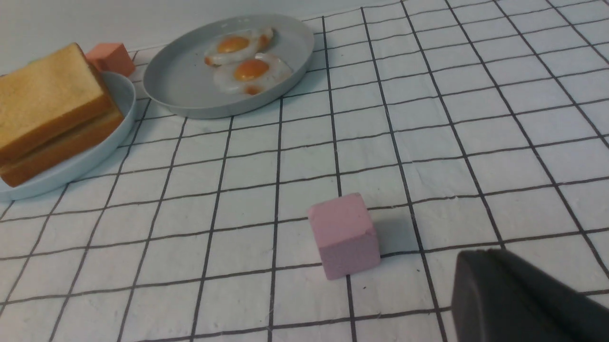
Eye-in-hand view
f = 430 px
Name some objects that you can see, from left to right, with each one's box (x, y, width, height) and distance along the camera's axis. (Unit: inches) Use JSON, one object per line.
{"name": "toast slice", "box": [0, 43, 112, 122], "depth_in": 15.9}
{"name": "white plate", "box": [0, 72, 136, 129], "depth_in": 18.3}
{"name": "toast slice", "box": [0, 105, 124, 82], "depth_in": 15.8}
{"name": "orange block", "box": [86, 43, 50, 34], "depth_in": 19.4}
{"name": "gray plate", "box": [143, 15, 171, 104], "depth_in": 18.6}
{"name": "fried egg", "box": [204, 27, 70, 39], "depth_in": 18.9}
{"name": "fried egg", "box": [213, 53, 79, 42], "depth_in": 17.4}
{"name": "pink block", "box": [308, 193, 72, 87], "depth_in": 9.6}

